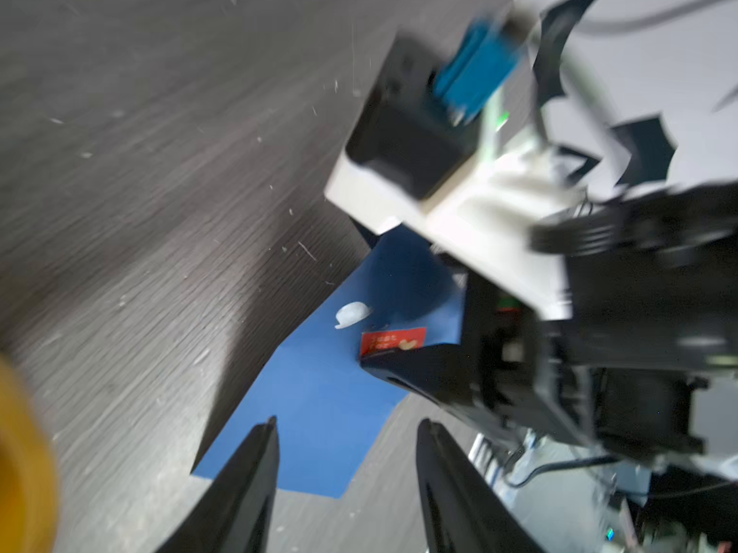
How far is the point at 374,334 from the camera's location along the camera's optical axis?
0.590ft

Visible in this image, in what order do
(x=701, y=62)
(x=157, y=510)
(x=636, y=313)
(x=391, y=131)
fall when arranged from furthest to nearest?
(x=701, y=62) > (x=157, y=510) > (x=636, y=313) > (x=391, y=131)

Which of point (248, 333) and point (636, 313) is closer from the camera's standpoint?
point (636, 313)

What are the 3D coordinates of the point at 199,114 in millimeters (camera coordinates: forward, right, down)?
(149, -84, -75)

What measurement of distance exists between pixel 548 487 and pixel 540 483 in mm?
29

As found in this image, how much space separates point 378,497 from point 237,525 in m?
0.22

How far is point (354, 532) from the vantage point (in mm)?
236

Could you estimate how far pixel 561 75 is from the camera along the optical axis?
45.3cm

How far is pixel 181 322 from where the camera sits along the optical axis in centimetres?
14.9

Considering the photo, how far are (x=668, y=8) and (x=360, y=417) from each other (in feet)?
1.67

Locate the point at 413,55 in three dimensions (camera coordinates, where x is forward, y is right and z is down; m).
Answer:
(0.089, 0.012, -0.058)

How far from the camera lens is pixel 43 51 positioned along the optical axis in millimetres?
109

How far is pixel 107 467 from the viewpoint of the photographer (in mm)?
132

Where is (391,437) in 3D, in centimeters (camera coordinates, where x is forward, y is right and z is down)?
(25.8, 1.7, 11.8)

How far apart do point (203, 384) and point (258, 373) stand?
30 mm

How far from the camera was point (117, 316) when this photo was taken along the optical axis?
0.13m

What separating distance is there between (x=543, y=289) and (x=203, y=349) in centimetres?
15.1

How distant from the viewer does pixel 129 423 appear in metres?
0.14

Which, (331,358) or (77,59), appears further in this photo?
(331,358)

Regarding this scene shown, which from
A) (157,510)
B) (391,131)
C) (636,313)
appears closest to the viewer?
(391,131)

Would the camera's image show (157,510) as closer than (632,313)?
No

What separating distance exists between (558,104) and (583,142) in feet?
0.22

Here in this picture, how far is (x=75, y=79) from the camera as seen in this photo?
116mm
